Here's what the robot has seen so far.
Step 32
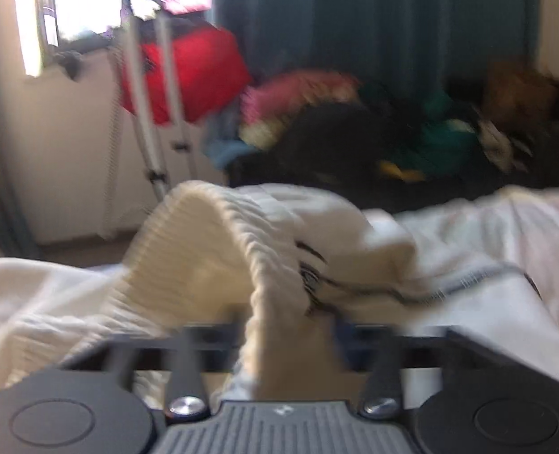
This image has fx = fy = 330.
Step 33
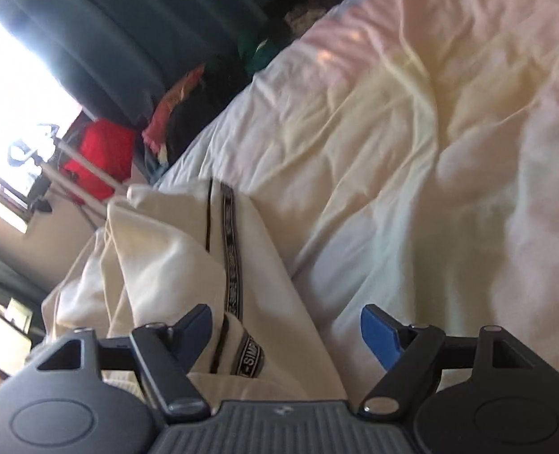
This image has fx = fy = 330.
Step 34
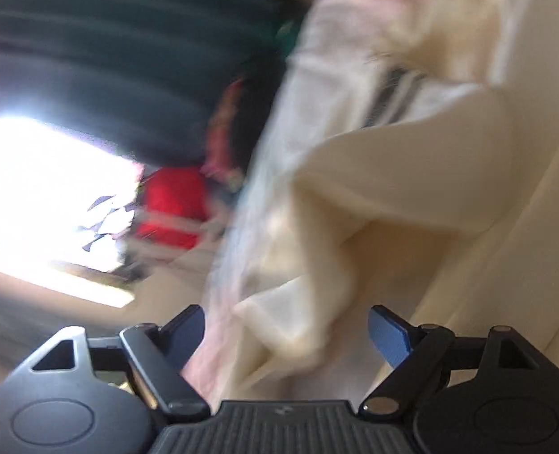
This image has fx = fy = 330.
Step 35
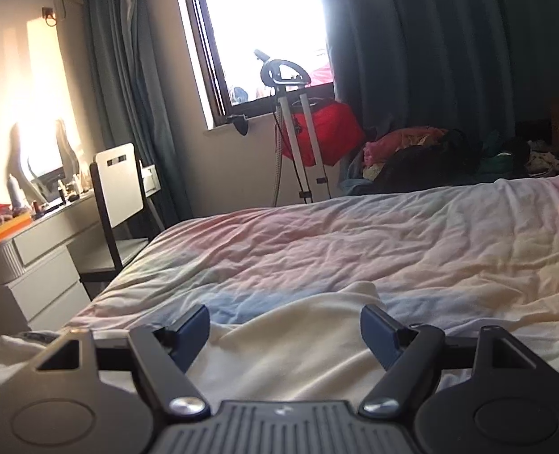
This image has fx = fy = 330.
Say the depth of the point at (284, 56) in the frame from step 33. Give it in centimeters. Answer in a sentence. The point at (284, 56) in the frame from step 33 sits 59 centimetres from the camera.
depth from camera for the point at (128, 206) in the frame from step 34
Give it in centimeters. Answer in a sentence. From the look of it, the point at (128, 206) in the frame from step 34 is 120 centimetres from the camera.
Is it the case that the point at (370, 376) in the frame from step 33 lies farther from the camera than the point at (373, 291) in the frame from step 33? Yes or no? No.
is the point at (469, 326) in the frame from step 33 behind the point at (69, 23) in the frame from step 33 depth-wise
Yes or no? No.
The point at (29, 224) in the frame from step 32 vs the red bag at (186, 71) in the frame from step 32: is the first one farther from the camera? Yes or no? Yes.
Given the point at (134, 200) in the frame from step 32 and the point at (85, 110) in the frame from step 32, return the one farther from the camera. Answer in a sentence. Comparing the point at (85, 110) in the frame from step 32 and the point at (134, 200) in the frame from step 32, the more distant object is the point at (134, 200) in the frame from step 32.
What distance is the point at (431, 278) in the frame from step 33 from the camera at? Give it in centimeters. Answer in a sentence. The camera is separated from the point at (431, 278) in the frame from step 33 by 19 centimetres.
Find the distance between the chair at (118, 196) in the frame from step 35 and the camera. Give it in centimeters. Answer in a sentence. In camera coordinates, the chair at (118, 196) in the frame from step 35 has a depth of 146 centimetres.
